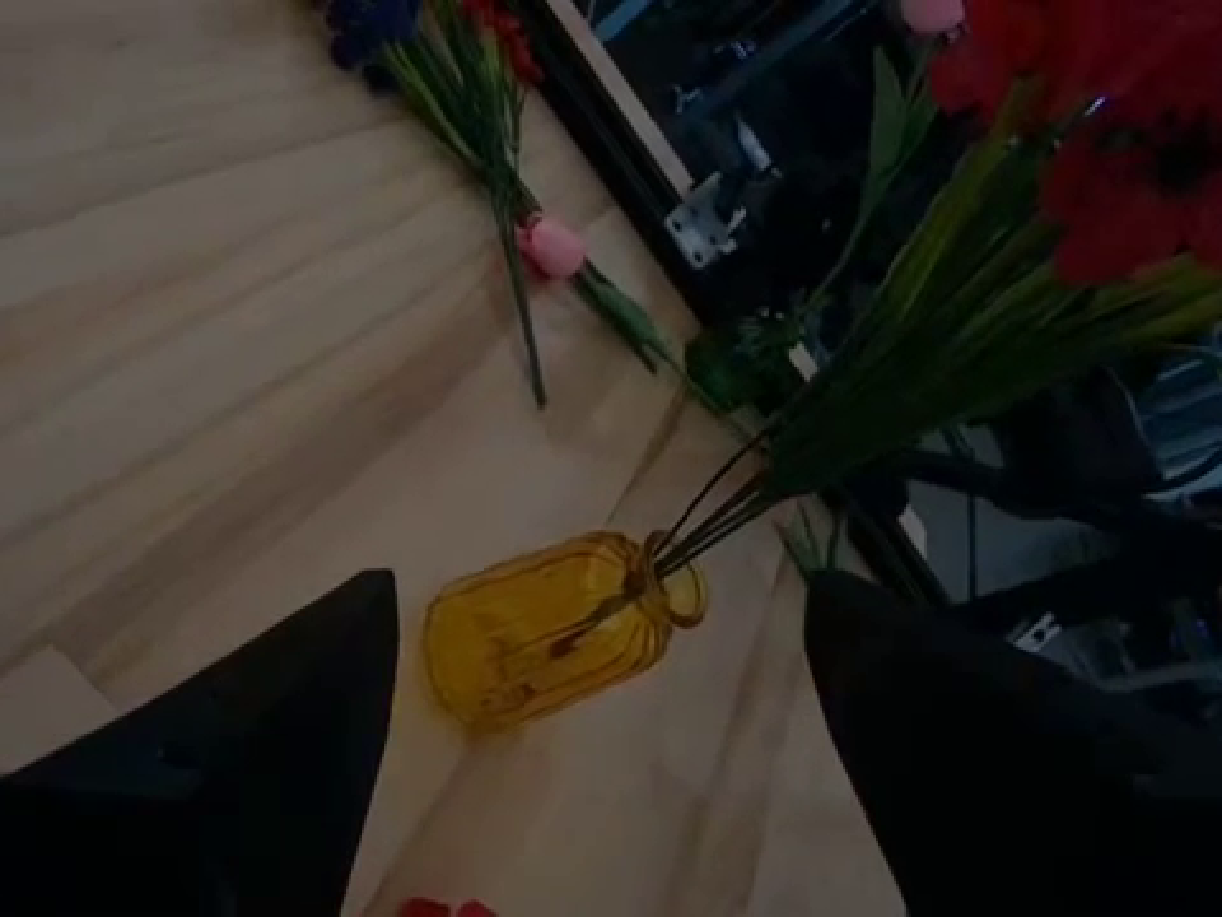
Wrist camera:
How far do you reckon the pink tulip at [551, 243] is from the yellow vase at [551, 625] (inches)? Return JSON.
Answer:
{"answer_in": 11.4}
